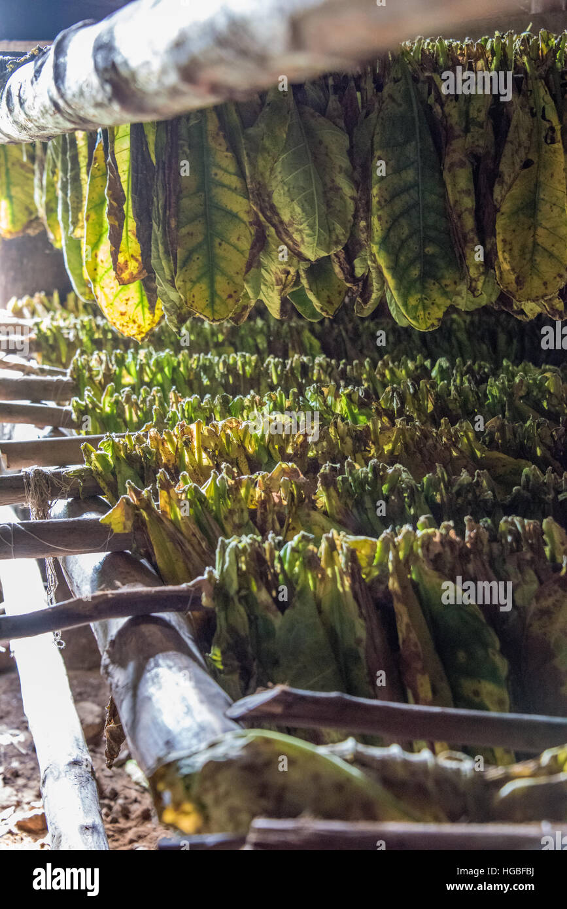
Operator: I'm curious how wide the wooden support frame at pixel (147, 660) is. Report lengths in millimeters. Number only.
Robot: 97
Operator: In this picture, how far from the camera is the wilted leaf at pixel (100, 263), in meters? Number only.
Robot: 1.678
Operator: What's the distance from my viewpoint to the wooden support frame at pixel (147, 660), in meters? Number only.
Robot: 1.073
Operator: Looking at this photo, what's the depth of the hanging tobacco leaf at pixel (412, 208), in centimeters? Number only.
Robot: 146.6
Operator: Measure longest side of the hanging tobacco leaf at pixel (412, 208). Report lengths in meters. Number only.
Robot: 0.385
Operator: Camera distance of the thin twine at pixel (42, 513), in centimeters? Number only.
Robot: 154.0
